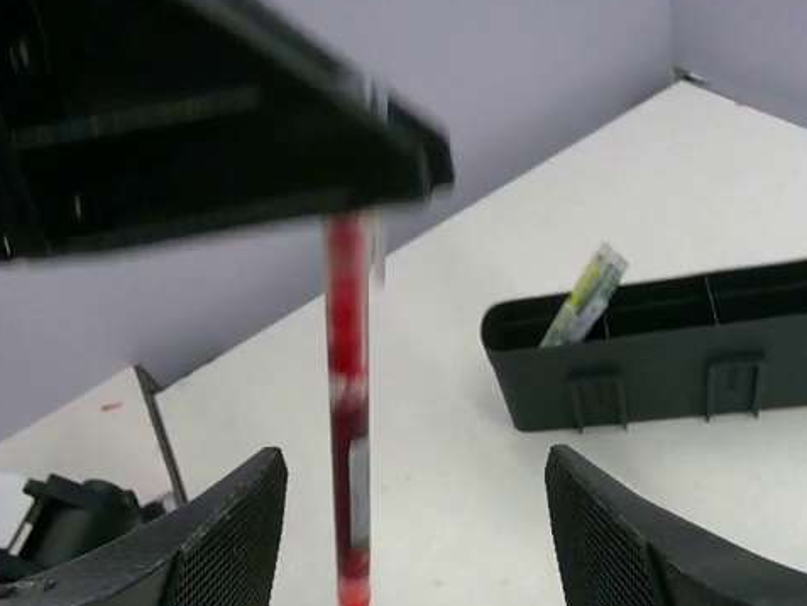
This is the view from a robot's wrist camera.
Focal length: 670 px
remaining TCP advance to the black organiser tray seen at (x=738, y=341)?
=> 20.5 centimeters
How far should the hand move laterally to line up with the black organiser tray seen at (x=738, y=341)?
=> Right by 20.4 centimeters
